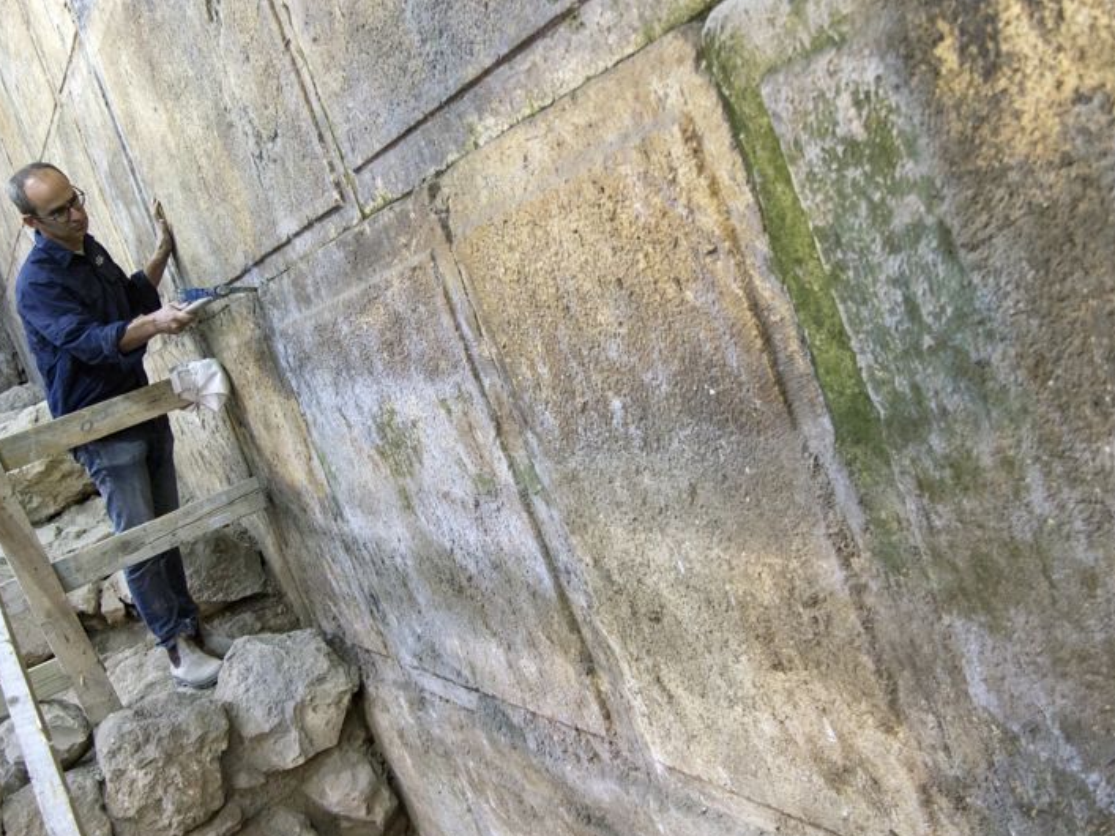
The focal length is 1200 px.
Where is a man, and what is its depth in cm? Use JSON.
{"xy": [106, 366], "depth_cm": 364.7}
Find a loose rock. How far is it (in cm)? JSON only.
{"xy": [163, 765], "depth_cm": 340.6}
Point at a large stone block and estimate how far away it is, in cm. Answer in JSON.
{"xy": [680, 448], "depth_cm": 194.1}
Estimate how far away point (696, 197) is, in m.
1.735
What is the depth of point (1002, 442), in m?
1.505
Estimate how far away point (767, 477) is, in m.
1.817
